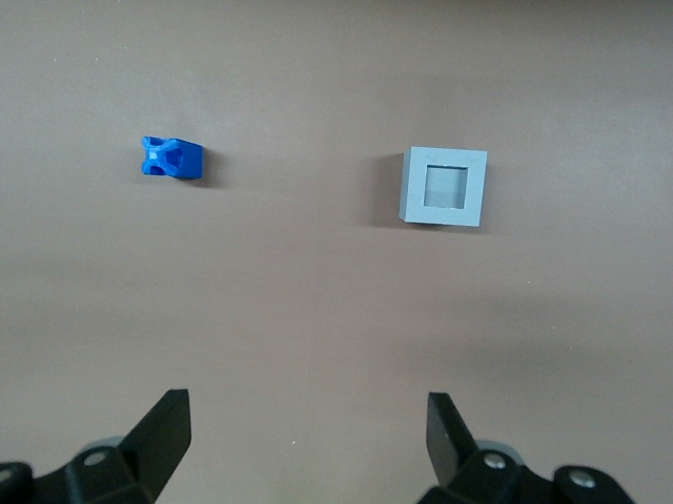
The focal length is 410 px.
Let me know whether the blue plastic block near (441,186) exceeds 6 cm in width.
Yes

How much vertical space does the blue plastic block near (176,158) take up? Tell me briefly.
In this pose, the height of the blue plastic block near (176,158) is 8.7 cm.

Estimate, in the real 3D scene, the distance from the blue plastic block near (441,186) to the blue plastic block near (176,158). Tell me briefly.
Straight-line distance, the blue plastic block near (441,186) to the blue plastic block near (176,158): 32.8 cm.

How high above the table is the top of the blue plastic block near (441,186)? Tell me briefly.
The top of the blue plastic block near (441,186) is 8.0 cm above the table.

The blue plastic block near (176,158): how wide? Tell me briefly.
The blue plastic block near (176,158) is roughly 4.5 cm across.

